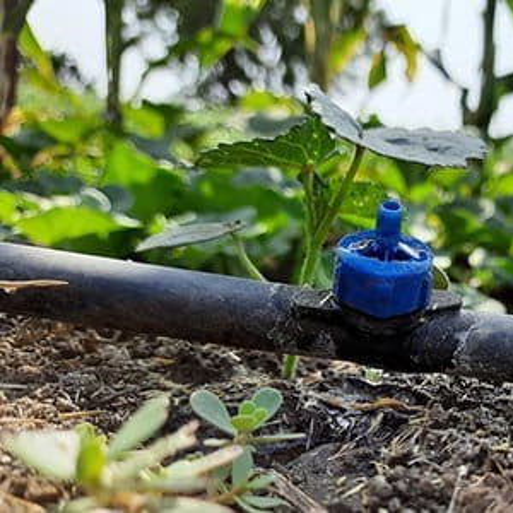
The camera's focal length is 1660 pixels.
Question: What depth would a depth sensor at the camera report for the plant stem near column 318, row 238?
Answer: 0.436 metres.

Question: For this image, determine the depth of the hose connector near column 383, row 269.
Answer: 0.402 metres.

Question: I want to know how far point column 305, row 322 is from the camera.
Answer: 0.422 metres.

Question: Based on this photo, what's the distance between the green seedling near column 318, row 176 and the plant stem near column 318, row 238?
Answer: 0.017 metres.

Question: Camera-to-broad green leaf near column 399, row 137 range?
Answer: 0.425 metres.

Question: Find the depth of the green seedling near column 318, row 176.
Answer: 0.439 metres.

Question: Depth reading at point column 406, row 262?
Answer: 0.404 metres.

